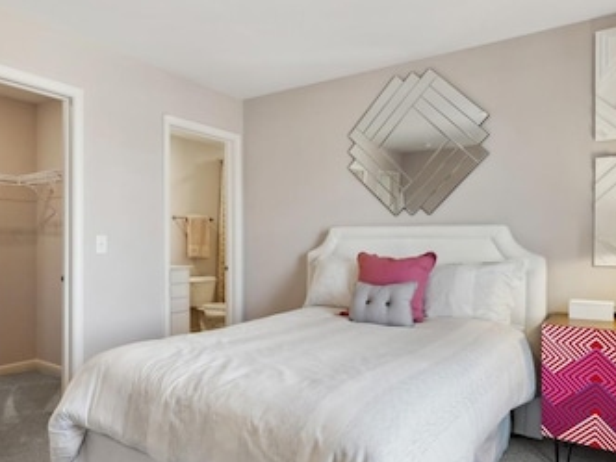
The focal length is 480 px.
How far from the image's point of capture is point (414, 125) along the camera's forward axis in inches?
138

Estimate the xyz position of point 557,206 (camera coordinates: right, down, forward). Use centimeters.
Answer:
(147, -14, 295)

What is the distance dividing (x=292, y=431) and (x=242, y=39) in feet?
8.40

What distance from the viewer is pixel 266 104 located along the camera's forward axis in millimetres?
4225

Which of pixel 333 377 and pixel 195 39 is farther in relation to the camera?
pixel 195 39

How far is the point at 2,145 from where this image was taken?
13.6ft

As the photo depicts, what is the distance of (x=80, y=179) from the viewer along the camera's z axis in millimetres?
3003

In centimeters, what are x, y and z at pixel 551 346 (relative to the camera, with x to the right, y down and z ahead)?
(121, 58, 245)

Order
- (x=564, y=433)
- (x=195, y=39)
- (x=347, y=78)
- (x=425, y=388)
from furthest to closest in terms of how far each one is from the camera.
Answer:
1. (x=347, y=78)
2. (x=195, y=39)
3. (x=564, y=433)
4. (x=425, y=388)

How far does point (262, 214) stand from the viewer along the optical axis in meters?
4.20

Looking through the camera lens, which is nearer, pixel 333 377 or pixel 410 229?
pixel 333 377

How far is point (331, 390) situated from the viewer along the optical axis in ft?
4.84

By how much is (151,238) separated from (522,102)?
2628 millimetres

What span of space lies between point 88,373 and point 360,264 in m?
1.79

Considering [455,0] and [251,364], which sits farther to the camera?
[455,0]

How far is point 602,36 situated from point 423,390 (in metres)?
2.44

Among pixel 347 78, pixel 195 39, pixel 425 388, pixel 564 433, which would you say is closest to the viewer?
pixel 425 388

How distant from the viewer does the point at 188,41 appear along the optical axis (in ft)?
10.3

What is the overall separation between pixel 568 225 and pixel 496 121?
789 millimetres

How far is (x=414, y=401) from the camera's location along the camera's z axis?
144cm

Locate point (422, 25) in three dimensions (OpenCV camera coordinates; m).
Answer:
(0.66, -1.21, 2.96)

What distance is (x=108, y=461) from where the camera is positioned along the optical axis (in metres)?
1.80

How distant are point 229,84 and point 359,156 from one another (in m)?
1.21
